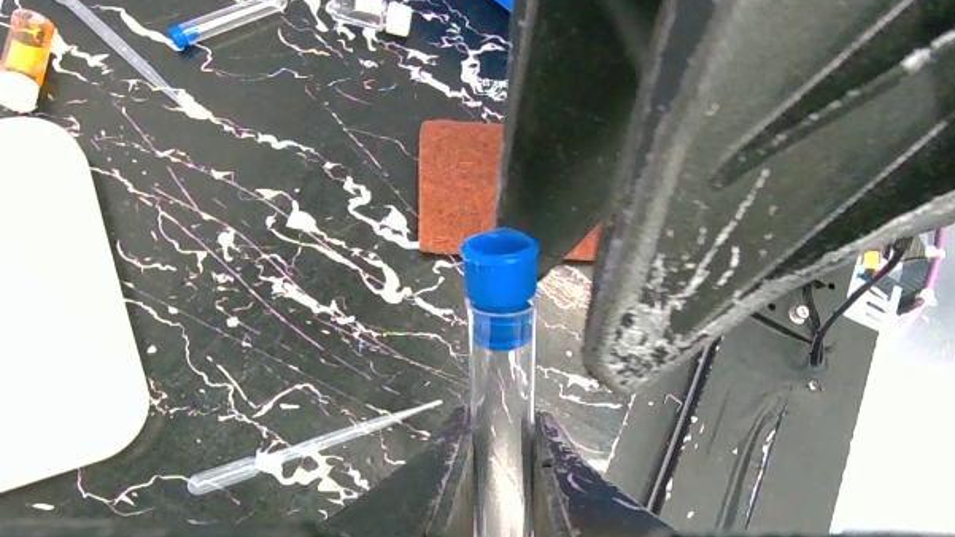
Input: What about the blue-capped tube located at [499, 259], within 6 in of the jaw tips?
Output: Yes
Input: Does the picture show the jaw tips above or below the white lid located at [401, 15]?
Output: Below
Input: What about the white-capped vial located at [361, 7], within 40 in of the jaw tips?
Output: Yes
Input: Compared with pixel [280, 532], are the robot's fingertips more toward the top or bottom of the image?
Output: Top
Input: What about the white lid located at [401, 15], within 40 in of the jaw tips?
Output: Yes
